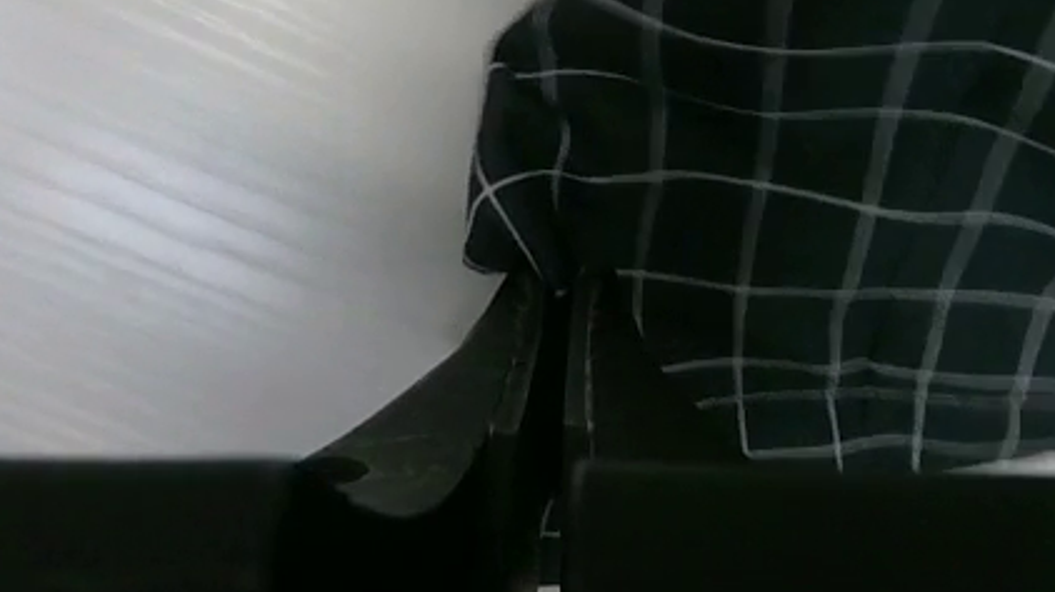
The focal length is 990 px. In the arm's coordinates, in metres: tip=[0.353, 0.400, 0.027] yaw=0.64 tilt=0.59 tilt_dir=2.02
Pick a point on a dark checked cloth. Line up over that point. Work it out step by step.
Dark checked cloth: pixel (951, 113)
Going straight down, the gripper lands at: (562, 270)
Error right in the picture ≈ 0.057 m
Error up in the picture ≈ 0.026 m
Picture right, in the arm's axes = (cos(yaw), sin(yaw)) = (cos(0.64), sin(0.64)) = (0.802, 0.597)
Picture up, in the arm's axes = (-sin(yaw), cos(yaw)) = (-0.597, 0.802)
Move = error right × picture right + error up × picture up = 0.057 × (0.802, 0.597) + 0.026 × (-0.597, 0.802) = (0.030, 0.055) m
New position = tip + move = (0.353, 0.400) + (0.030, 0.055) = (0.383, 0.455) m
Length of the move = √(0.030² + 0.055²) = 0.063 m
Lined up before moving (within 0.02 m)? 0.063 ≥ 0.02, so no
